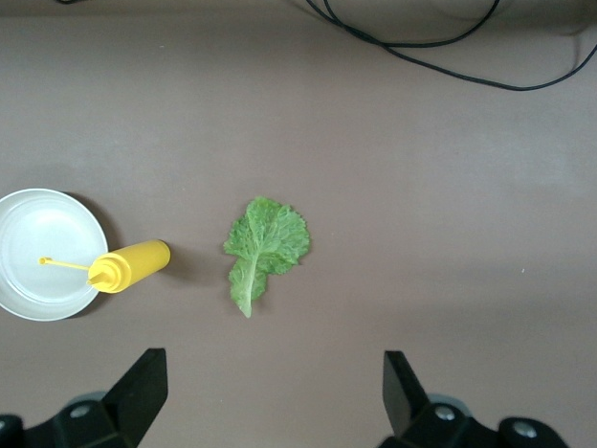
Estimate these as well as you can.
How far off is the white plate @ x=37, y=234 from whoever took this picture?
Around 56.4 cm.
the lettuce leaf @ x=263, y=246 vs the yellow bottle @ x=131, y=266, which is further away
The lettuce leaf is the more distant one.
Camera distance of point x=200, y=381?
About 58.3 cm.
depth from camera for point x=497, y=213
Depth: 55.7 cm.
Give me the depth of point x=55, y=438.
The depth is 9.7 cm.
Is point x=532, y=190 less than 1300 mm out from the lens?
Yes
